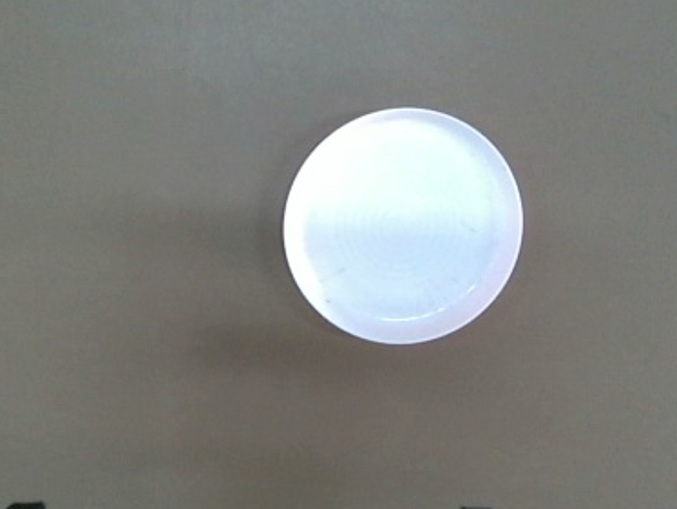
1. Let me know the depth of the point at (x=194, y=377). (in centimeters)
57.9
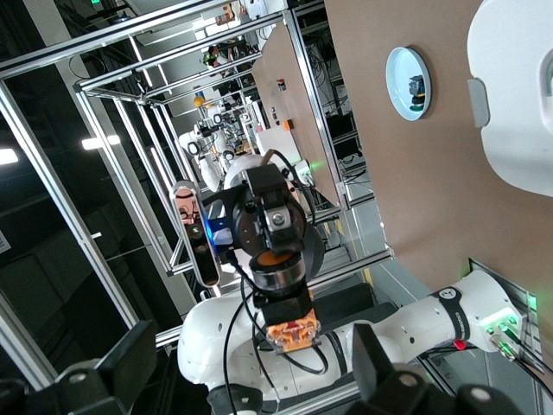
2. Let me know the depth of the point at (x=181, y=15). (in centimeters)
116.4
